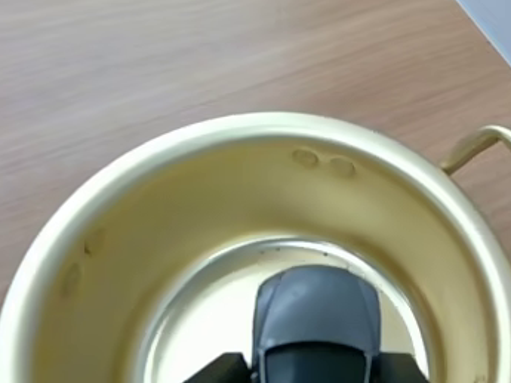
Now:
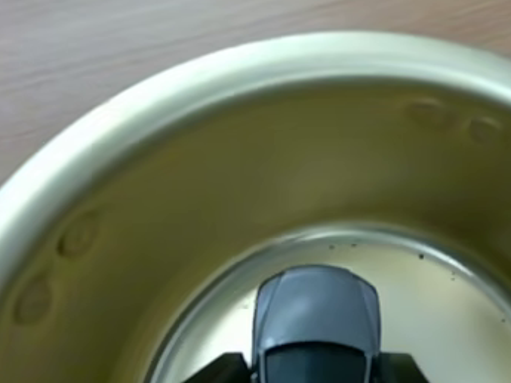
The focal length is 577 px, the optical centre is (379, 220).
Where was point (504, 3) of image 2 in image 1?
[387, 73]
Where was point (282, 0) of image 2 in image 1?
[229, 84]
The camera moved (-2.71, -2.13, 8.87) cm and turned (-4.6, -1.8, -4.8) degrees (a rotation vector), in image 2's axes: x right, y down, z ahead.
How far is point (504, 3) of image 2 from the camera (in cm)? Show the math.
In image 1: (387, 73)
Lens distortion: small
With the camera's turn undone = (387, 73) rotated by (4.6, 1.8, 4.8) degrees = (420, 24)
Parallax in x = 420 - 504 = -84 px
Pixels from centre = 420 - 379 = 41 px
Depth = (focal length * move right - pixels from centre * move ahead) / parallax = (577 * (-2.71) - 41 * 8.87) / (-84) = (-1563.67 - 363.67) / (-84) = -1927.34 / (-84) = 22.9 cm
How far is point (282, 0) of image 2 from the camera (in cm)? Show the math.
In image 1: (229, 84)
Lens distortion: small
With the camera's turn undone = (229, 84) rotated by (4.6, 1.8, 4.8) degrees = (259, 24)
Parallax in y = 24 - 0 = 24 px
Pixels from centre = 24 - 220 = -196 px
Depth = (focal length * move down - pixels from centre * move ahead) / parallax = (577 * (-2.13) - (-196) * 8.87) / 24 = (-1229.01 - (-1738.52)) / 24 = 509.51 / 24 = 21.2 cm
